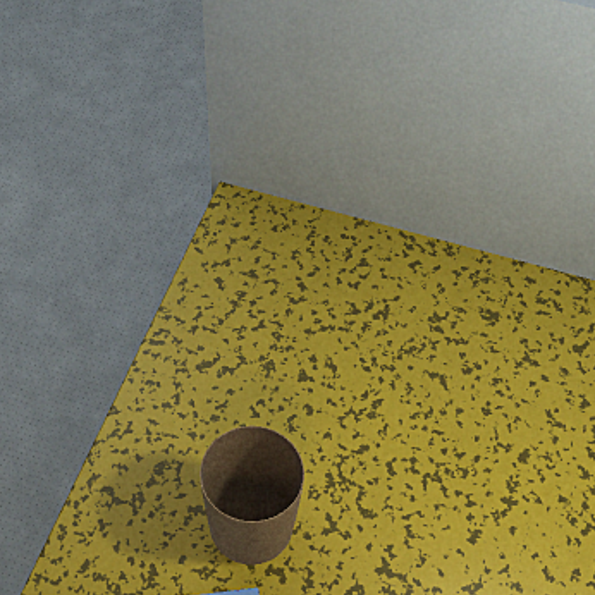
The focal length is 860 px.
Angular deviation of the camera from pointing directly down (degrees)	35
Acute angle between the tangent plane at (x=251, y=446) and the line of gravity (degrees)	2
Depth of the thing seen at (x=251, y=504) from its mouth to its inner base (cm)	11.7
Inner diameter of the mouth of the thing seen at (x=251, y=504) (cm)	8.5
